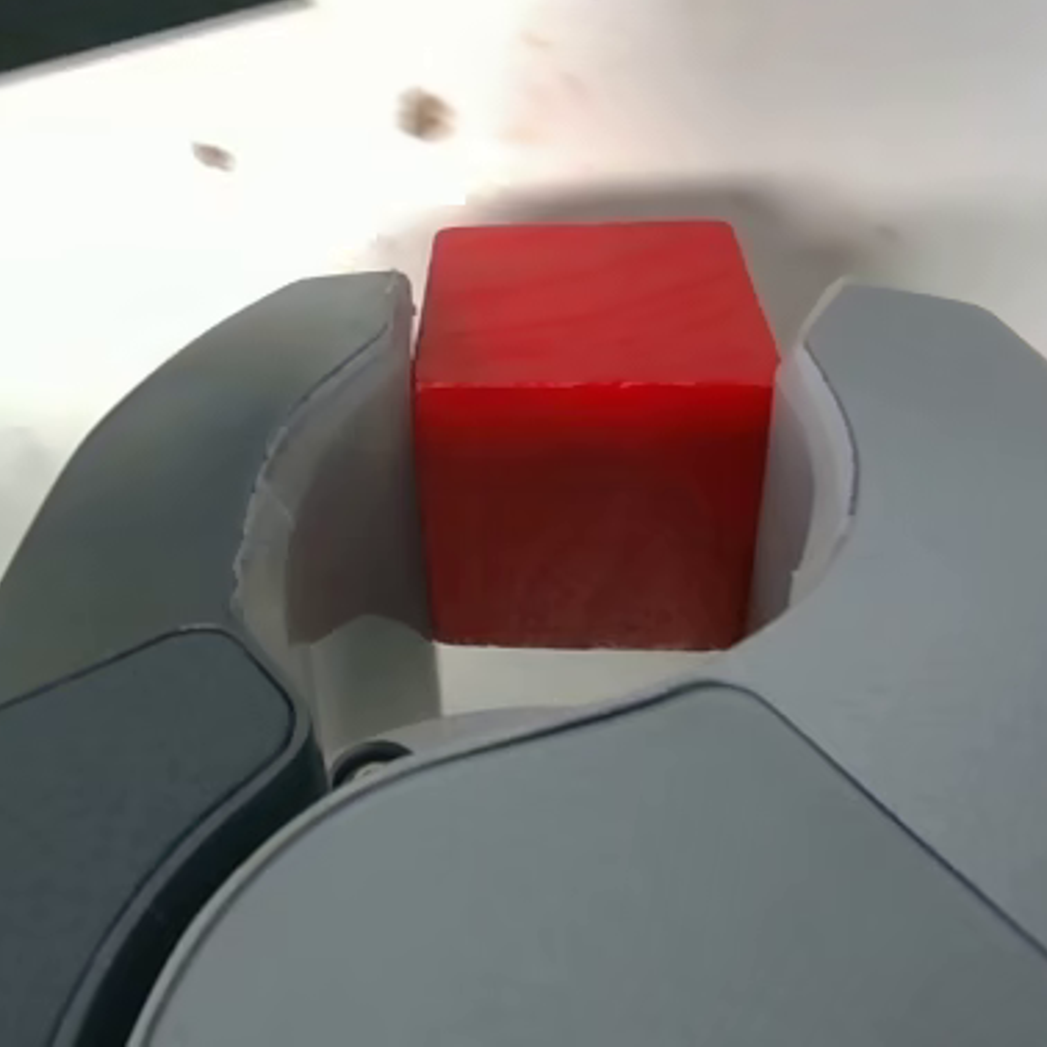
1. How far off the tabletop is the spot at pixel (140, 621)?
12.4 centimetres
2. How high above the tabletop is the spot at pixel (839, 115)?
0.0 centimetres
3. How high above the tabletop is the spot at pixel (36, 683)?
12.9 centimetres
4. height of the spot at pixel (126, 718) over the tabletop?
13.2 centimetres
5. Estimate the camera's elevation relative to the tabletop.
17.8 centimetres
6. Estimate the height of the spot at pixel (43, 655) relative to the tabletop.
12.7 centimetres
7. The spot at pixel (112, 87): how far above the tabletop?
0.0 centimetres
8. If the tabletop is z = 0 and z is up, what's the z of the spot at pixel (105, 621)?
12.4 centimetres
